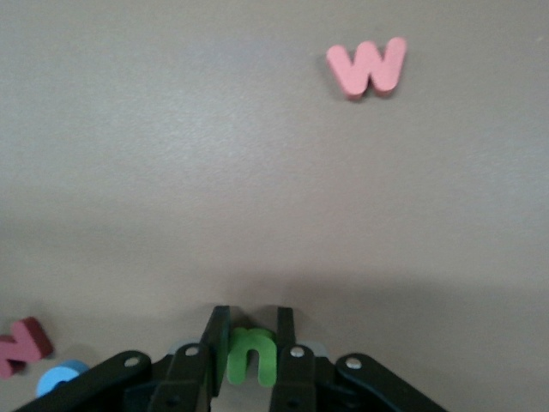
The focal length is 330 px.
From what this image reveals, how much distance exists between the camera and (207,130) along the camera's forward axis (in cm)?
16.4

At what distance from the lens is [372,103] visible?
0.159 meters

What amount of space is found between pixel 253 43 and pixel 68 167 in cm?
11.3

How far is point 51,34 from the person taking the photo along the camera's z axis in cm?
16.9

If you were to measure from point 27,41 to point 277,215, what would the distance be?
0.514ft

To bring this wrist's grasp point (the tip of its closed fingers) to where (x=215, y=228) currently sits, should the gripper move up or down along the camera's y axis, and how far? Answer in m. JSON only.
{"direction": "up", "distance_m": 0.049}

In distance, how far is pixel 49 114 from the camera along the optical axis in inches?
6.63

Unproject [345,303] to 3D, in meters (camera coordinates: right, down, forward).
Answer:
(0.033, 0.046, 0.159)

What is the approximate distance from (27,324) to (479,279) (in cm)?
21.9

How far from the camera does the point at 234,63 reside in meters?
0.163

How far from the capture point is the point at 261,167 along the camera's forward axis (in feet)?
0.532

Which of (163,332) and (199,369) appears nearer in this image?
(199,369)

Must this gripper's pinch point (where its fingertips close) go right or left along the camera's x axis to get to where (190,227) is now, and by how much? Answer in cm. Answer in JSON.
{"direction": "left", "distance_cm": 3.2}

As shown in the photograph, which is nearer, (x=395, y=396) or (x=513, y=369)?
(x=395, y=396)

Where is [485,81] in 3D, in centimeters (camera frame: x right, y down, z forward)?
(10.0, -6.0, 15.7)

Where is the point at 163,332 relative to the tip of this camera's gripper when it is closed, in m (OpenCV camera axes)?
(-0.045, 0.003, 0.000)

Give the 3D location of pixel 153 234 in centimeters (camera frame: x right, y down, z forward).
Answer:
(-6.1, 1.4, 16.5)

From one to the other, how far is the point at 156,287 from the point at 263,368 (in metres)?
0.065

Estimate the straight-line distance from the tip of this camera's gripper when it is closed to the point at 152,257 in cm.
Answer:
6.2

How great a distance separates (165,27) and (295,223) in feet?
0.387

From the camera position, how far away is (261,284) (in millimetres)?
162

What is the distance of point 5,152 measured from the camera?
0.555 ft

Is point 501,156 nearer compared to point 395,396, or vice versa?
point 395,396

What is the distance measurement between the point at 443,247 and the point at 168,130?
5.71 inches

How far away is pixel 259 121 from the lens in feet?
0.533
